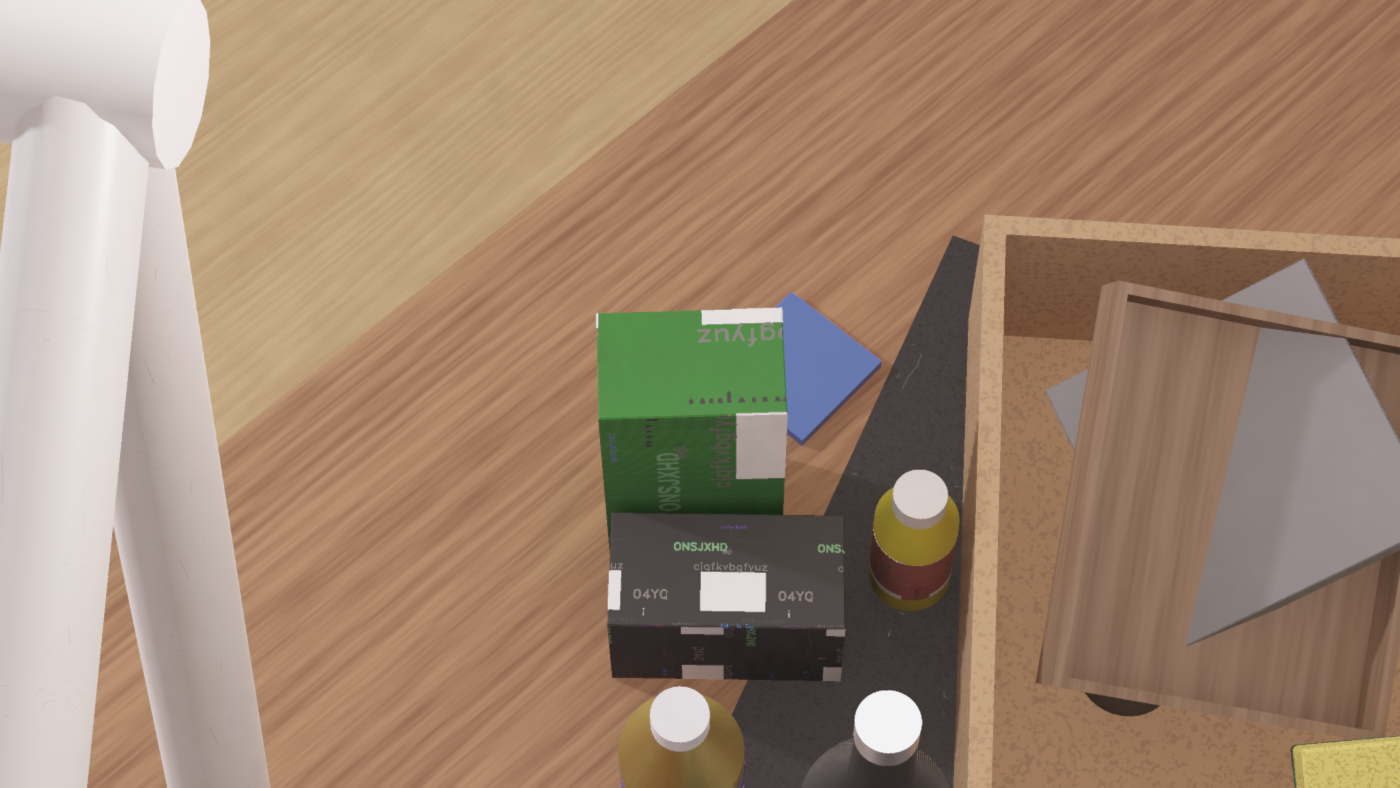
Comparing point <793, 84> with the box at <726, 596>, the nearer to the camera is the box at <726, 596>.
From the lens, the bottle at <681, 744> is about 1.41 m away.
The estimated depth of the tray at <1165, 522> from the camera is 1.50 m.
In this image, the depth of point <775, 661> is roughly 1.57 m.
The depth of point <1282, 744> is 1.57 m.
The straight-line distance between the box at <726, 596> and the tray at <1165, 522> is 0.24 m.
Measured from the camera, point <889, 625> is 1.61 m away.
